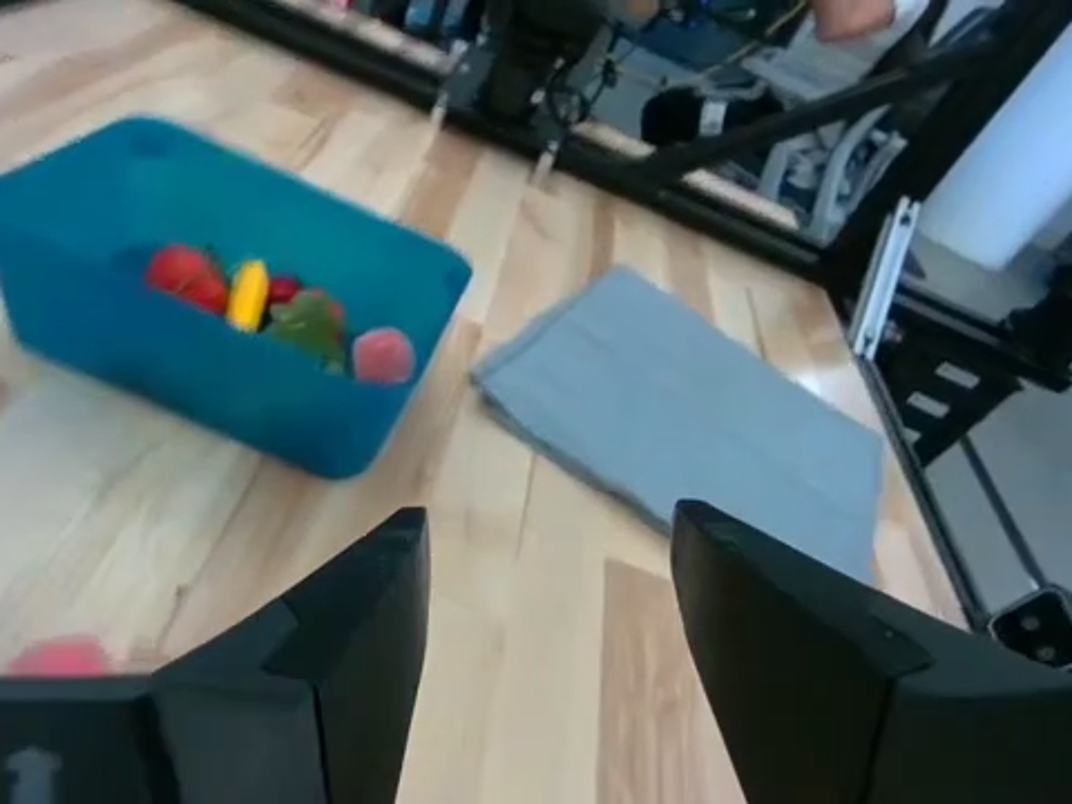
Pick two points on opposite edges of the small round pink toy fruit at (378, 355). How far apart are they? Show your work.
Actual span ≈ 2.8 cm
Opposite edges: (353, 355), (412, 355)
Apparent span = 412 − 353 = 59 px
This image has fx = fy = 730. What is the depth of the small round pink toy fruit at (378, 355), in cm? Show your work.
Distance from the camera = focal length × actual span ÷ apparent span = 730 × 2.8 ÷ 59 = 34.6 cm
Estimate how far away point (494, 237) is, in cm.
54.3
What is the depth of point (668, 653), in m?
0.32
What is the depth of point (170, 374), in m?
0.30
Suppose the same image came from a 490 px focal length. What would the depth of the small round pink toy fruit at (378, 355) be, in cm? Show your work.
Distance from the camera = focal length × actual span ÷ apparent span = 490 × 2.8 ÷ 59 = 23.3 cm
